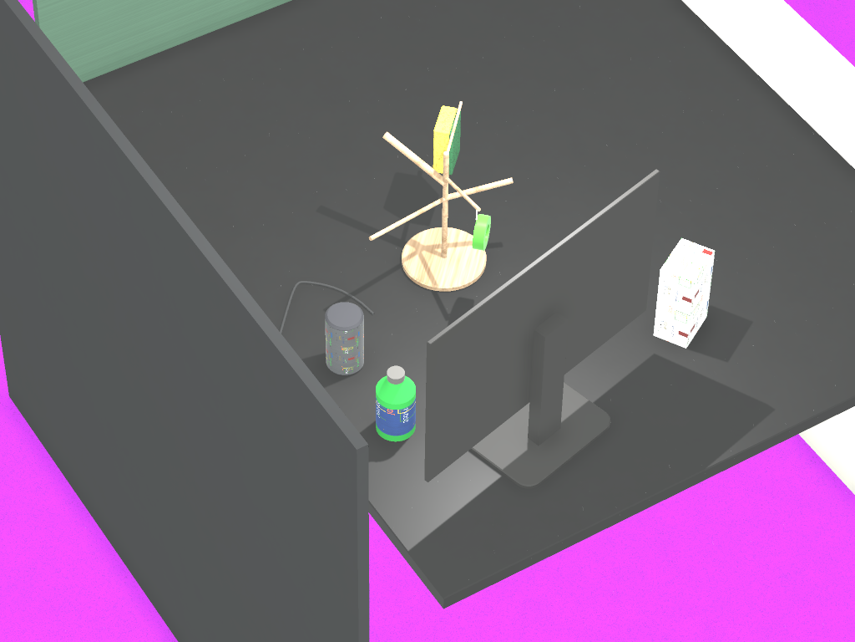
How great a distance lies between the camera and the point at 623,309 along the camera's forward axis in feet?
15.773

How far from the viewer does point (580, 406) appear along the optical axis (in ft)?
15.890

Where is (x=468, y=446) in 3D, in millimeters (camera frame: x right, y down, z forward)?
(68, 206, 4651)

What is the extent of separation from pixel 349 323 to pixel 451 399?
1.199 ft

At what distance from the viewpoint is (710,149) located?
529.2 centimetres

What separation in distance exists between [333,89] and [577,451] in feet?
3.271

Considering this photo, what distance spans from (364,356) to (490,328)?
49.2 centimetres

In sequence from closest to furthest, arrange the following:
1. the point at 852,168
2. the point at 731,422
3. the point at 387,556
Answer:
1. the point at 731,422
2. the point at 852,168
3. the point at 387,556

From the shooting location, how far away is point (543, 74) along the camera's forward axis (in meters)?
5.426

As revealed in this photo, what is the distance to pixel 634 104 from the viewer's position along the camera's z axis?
211.48 inches

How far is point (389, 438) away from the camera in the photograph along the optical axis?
479.5 centimetres

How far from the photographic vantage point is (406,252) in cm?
508.1

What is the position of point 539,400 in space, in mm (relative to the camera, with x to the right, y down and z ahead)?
(186, 132, 4702)

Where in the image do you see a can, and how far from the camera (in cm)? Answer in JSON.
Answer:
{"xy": [344, 338], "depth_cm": 482.6}

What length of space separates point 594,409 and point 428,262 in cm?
44.1

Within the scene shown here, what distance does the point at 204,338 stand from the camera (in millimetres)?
4587

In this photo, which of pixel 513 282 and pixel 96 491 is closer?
pixel 513 282
